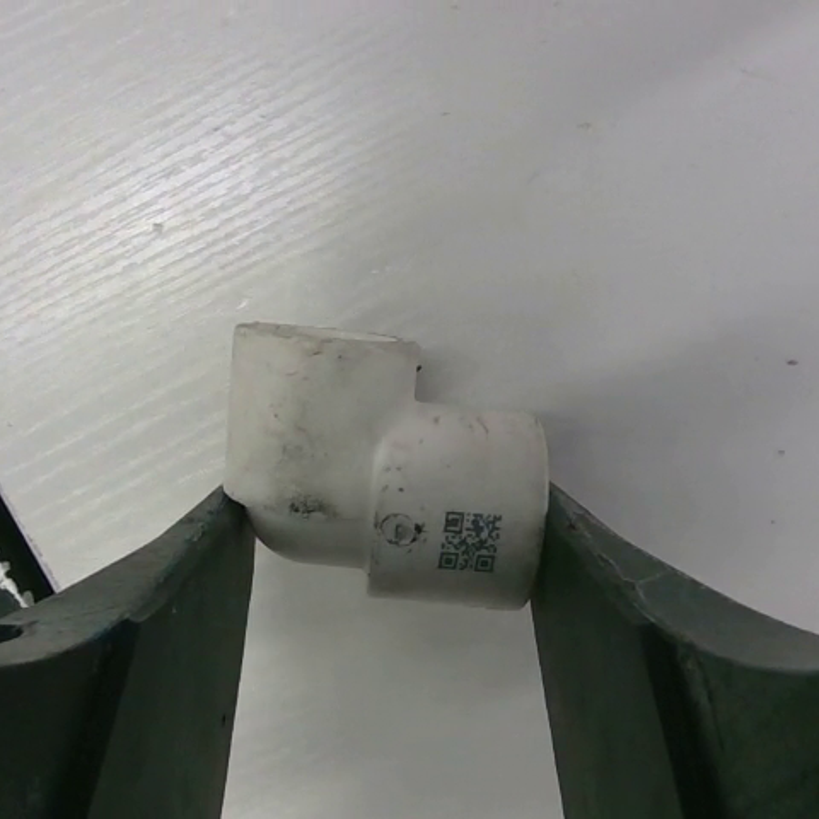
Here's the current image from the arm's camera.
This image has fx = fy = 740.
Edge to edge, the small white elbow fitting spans 5.5 cm.
